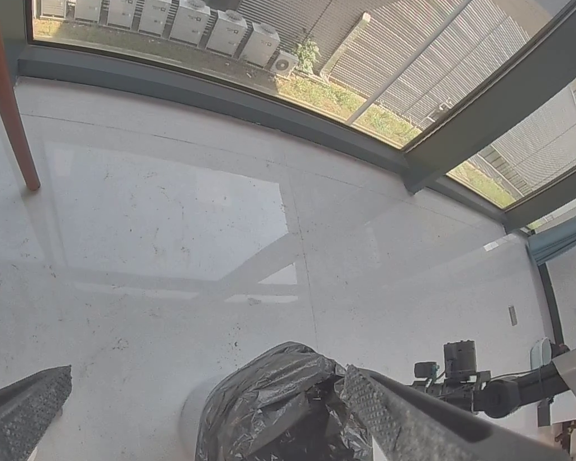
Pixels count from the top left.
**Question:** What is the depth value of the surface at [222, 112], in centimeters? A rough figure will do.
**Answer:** 82 centimeters

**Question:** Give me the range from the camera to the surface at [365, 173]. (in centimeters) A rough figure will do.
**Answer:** 119 centimeters

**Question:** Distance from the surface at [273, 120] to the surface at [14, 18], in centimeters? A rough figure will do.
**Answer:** 76 centimeters

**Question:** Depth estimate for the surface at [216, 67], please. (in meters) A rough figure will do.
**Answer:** 0.73 meters

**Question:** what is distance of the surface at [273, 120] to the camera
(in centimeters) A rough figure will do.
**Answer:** 91 centimeters

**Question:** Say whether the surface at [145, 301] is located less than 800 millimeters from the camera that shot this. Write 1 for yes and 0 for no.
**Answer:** 1

